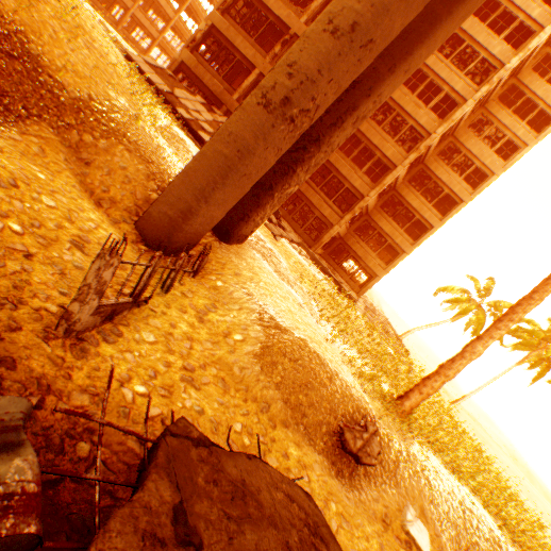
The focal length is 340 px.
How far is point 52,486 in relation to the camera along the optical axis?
293cm

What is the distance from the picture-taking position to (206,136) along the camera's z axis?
18826 millimetres

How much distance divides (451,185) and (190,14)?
143 ft

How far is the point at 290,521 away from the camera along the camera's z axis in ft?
12.9

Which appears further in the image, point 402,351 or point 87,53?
point 402,351

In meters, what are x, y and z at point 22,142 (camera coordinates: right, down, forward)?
(-5.55, -2.92, 7.56)

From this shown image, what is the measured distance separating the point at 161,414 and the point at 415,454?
7563 mm

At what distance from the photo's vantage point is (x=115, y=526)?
2.31m

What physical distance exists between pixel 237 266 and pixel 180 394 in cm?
594

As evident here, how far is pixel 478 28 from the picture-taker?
935 inches

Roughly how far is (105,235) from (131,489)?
18.4 feet

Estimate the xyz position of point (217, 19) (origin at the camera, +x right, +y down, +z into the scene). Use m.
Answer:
(-3.81, -16.66, 23.00)

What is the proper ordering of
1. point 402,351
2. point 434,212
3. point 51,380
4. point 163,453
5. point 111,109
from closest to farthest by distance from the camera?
1. point 163,453
2. point 51,380
3. point 111,109
4. point 402,351
5. point 434,212

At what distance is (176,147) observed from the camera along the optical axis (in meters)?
14.7

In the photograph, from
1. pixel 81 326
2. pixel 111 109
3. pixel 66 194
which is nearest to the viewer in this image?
pixel 81 326

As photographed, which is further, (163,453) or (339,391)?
(339,391)

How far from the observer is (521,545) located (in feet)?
32.9

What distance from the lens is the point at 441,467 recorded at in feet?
32.8

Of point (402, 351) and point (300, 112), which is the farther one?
point (402, 351)

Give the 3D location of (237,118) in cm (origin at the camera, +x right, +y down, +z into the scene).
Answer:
(-88, -361, 805)

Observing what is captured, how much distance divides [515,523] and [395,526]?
8.42m

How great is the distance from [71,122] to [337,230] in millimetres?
19641

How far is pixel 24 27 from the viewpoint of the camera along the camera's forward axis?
840cm
